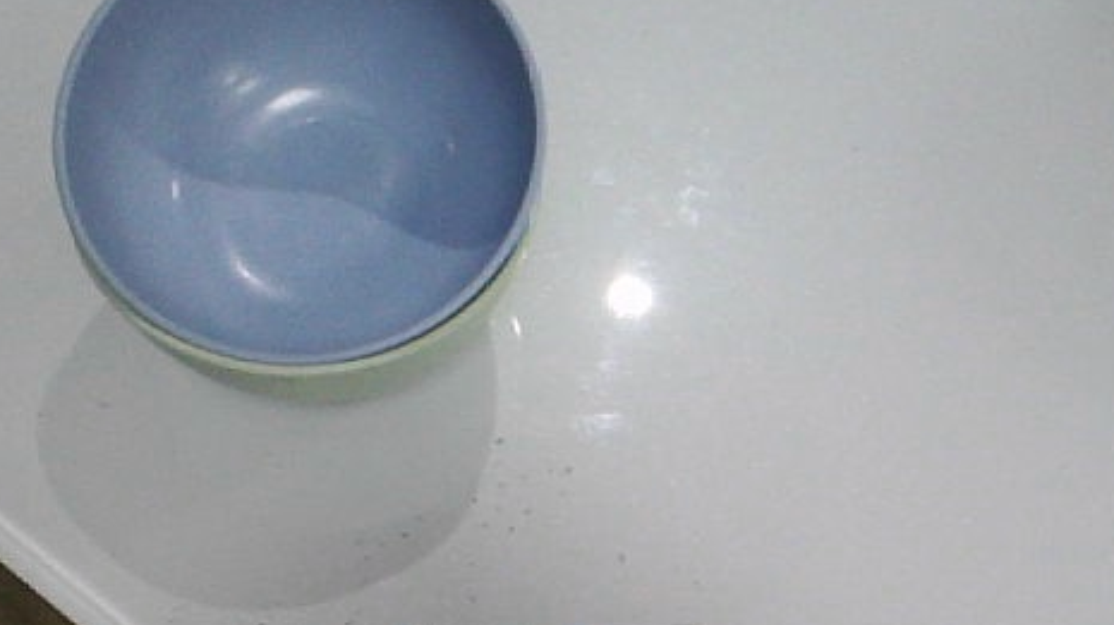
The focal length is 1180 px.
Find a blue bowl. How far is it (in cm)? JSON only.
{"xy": [300, 142], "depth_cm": 37.9}
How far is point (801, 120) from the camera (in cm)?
43.7
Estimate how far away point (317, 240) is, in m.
0.374
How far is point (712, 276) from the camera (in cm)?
40.4
